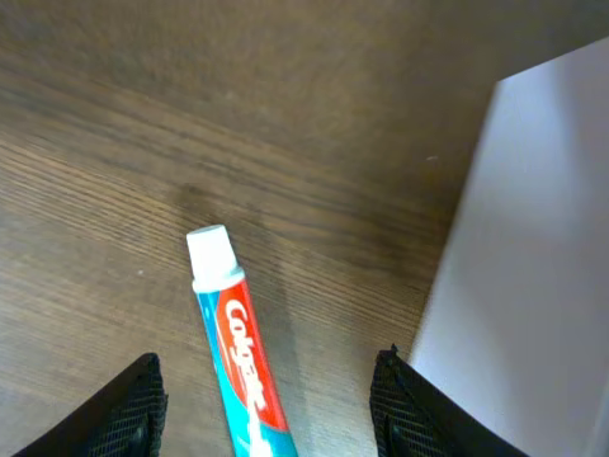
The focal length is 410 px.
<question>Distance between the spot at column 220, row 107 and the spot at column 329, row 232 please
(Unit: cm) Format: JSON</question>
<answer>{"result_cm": 7.3}</answer>
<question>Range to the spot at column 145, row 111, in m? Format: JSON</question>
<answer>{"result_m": 0.167}</answer>
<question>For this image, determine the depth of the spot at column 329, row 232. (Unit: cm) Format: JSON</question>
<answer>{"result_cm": 19.0}</answer>
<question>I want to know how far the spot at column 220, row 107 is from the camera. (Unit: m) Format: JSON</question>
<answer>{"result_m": 0.175}</answer>
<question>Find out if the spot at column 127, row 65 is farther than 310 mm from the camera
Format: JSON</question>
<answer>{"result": false}</answer>
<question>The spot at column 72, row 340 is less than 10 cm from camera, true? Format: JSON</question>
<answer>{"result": false}</answer>
